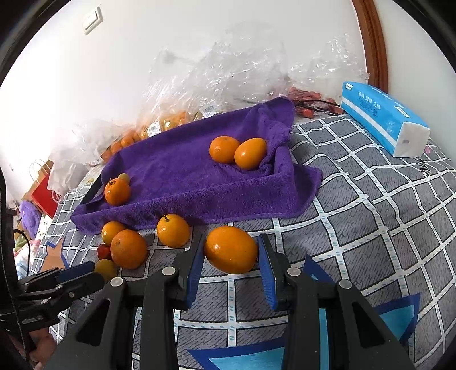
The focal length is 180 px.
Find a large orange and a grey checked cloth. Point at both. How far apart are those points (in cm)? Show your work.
Large orange: at (231, 249), depth ≈ 10.3 cm
Grey checked cloth: at (370, 205), depth ≈ 11.5 cm
Offset in the image plane ≈ 12.1 cm
Depth offset = 11.5 - 10.3 = 1.2 cm
Distance = √(offset in the image plane² + depth offset²) = √(12.1² + 1.2²) = 12.2 cm
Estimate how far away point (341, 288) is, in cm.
6.0
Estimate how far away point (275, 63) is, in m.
0.239
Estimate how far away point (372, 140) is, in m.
0.173
